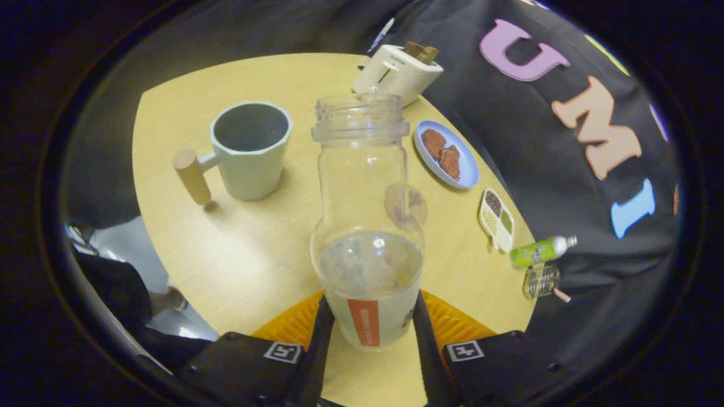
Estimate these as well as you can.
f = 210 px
Camera distance of pixel (319, 195) (inches)?
11.5 inches.
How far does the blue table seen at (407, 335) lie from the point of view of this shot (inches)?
Blue table not found.
Which object, pixel (297, 358) or pixel (399, 327), has more distance to the camera?
Pixel (399, 327).
